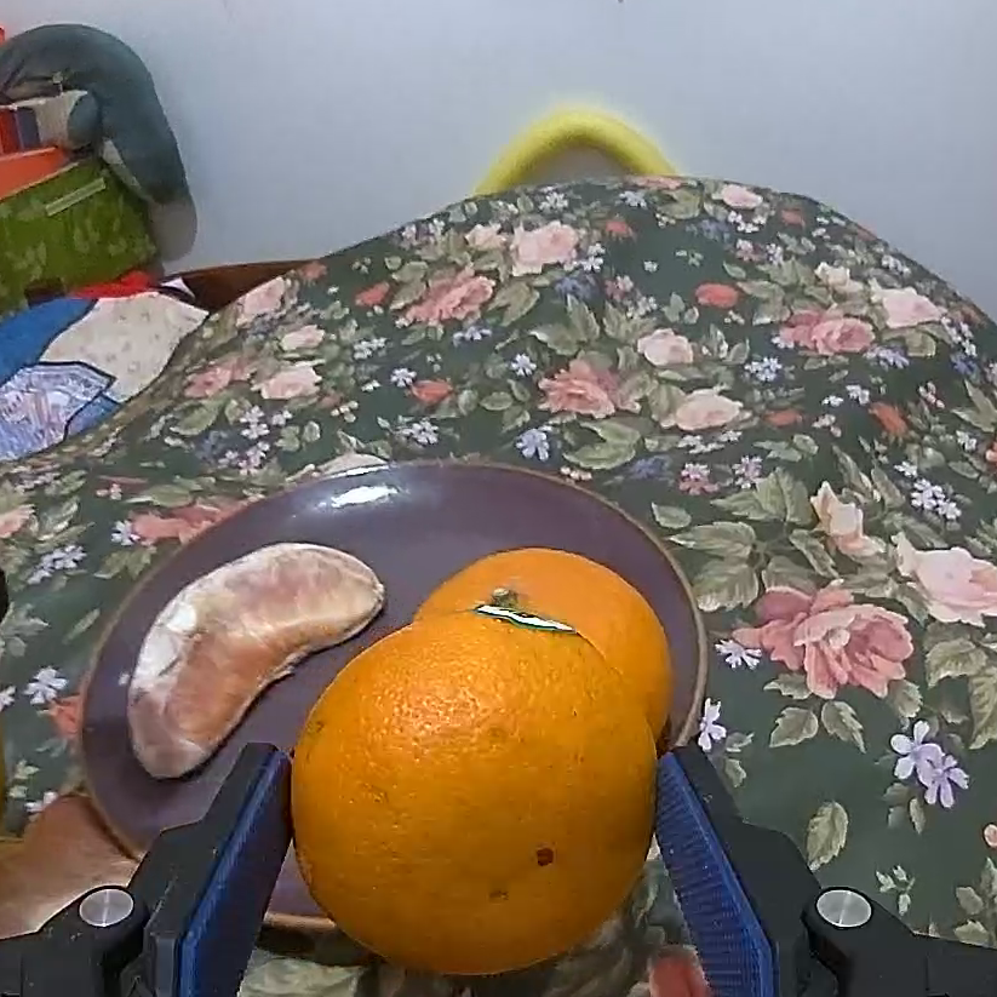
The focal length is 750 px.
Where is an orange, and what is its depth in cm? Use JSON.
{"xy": [473, 768], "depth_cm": 10.0}
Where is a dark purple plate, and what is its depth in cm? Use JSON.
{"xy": [412, 522], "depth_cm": 28.0}
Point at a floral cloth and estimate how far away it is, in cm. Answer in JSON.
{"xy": [957, 692], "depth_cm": 19.4}
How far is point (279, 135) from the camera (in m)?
1.32
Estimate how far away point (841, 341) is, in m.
0.40
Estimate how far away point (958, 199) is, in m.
1.01
